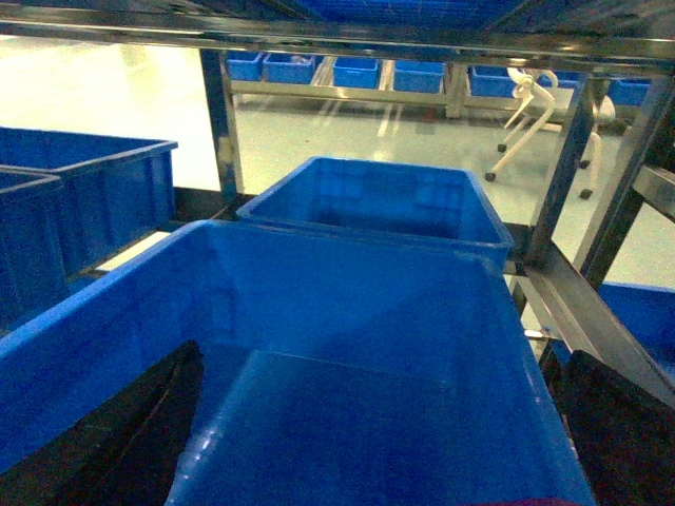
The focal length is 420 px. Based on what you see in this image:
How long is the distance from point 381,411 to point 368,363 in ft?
0.222

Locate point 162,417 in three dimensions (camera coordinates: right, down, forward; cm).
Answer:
(-3.5, 3.0, 8.1)

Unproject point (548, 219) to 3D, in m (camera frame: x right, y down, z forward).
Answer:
(0.406, -0.086, 0.833)

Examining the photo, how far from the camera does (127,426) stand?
0.071 m

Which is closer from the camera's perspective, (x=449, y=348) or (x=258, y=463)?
(x=258, y=463)

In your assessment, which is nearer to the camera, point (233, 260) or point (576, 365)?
point (576, 365)

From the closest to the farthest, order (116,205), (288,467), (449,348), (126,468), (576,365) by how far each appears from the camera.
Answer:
(126,468)
(576,365)
(288,467)
(449,348)
(116,205)

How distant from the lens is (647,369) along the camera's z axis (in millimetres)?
502

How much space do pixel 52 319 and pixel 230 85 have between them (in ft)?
2.226

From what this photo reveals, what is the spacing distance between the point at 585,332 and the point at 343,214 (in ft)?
1.625

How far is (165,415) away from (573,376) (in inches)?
3.53

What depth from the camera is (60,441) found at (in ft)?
0.222

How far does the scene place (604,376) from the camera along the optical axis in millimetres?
86

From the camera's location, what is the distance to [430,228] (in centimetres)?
88.0

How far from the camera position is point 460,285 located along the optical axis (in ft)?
1.437

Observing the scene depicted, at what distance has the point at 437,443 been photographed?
40.8cm

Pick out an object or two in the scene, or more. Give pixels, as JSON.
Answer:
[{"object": "blue box", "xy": [348, 286]}]

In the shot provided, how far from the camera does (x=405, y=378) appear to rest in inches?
19.15
